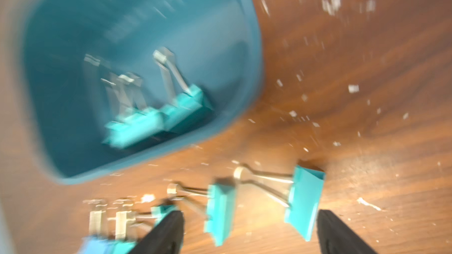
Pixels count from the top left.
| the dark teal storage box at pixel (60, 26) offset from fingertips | left by 20.4 cm, then up by 9.6 cm, then forward by 14.7 cm |
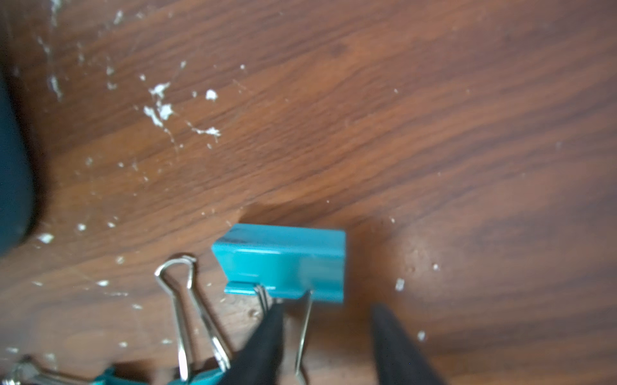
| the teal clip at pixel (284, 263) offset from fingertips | left by 1.7 cm, then up by 2.6 cm, then forward by 0.4 cm |
